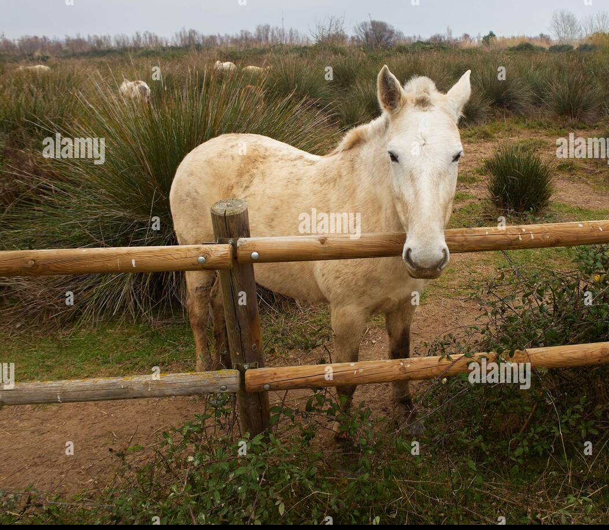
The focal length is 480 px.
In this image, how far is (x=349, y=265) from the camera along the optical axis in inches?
112

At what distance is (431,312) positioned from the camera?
4757 millimetres

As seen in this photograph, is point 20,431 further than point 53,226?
No

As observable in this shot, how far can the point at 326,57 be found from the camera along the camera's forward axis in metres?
13.4

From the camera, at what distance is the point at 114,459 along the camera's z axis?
3.26 metres

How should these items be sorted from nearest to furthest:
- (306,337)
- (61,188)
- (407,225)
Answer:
(407,225) < (306,337) < (61,188)

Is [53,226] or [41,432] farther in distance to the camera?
[53,226]

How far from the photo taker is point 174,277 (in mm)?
4988

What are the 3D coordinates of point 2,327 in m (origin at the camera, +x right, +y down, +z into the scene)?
(-3.01, 0.62, 5.01)

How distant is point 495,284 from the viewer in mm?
3058

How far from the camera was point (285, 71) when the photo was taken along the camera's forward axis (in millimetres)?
9602

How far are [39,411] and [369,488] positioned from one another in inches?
114

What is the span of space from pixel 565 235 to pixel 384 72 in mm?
1263

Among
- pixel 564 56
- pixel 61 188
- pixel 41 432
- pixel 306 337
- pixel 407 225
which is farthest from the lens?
pixel 564 56

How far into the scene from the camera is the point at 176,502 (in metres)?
2.37

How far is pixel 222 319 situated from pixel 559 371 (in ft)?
8.37

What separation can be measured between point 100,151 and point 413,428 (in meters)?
4.13

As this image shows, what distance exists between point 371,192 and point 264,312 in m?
2.49

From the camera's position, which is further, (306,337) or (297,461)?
(306,337)

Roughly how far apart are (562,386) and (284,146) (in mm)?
2561

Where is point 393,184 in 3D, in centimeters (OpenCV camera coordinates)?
(45, -41, 240)

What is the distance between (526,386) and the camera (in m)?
2.62

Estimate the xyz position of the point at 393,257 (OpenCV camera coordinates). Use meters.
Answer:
(0.51, -0.04, 2.73)
